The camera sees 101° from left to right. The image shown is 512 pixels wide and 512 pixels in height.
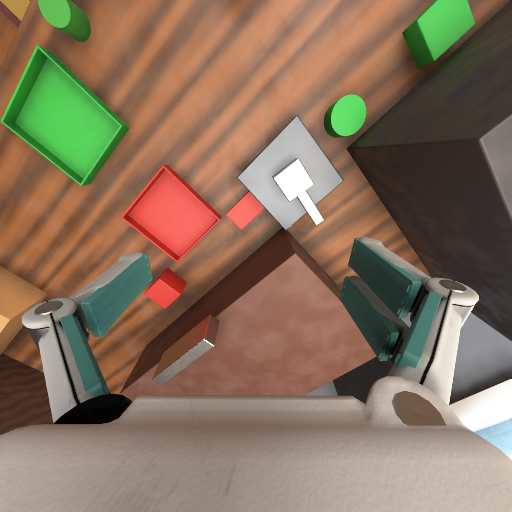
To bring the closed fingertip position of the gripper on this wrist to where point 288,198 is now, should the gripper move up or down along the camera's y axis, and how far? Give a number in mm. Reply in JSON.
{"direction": "up", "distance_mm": 93}

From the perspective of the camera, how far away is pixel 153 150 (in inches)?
13.14

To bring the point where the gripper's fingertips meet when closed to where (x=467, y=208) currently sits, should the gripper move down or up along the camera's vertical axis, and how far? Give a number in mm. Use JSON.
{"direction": "up", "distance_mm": 52}

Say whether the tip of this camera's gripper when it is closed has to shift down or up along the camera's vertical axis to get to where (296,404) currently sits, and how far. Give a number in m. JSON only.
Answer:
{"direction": "down", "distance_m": 0.021}

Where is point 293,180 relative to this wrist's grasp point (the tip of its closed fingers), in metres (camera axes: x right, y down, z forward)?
(0.058, -0.116, 0.172)

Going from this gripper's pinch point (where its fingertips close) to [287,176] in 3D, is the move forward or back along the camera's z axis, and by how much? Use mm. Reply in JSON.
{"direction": "forward", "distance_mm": 170}

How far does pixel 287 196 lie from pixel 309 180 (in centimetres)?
3.8

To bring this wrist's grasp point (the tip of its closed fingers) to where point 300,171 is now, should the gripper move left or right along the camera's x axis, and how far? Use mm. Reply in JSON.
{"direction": "right", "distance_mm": 67}

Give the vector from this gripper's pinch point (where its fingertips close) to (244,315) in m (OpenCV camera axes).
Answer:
(-0.014, 0.085, 0.198)

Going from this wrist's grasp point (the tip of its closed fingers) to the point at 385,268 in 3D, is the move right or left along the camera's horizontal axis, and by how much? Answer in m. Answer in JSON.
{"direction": "right", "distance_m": 0.062}

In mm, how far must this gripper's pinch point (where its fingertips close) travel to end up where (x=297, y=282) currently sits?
187

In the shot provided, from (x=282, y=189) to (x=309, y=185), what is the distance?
39 mm

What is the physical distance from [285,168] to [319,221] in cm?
9.8

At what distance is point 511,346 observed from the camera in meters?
0.929

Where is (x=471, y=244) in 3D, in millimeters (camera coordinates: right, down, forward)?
(239, -13, 233)

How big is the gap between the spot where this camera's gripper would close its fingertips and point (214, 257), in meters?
0.297

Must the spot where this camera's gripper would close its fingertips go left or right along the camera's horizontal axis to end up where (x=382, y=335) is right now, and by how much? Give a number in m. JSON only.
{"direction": "right", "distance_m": 0.061}

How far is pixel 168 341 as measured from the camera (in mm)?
411

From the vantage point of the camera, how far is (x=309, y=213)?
12.91 inches

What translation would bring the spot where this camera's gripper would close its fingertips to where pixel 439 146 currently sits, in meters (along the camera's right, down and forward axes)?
(0.153, -0.097, 0.041)
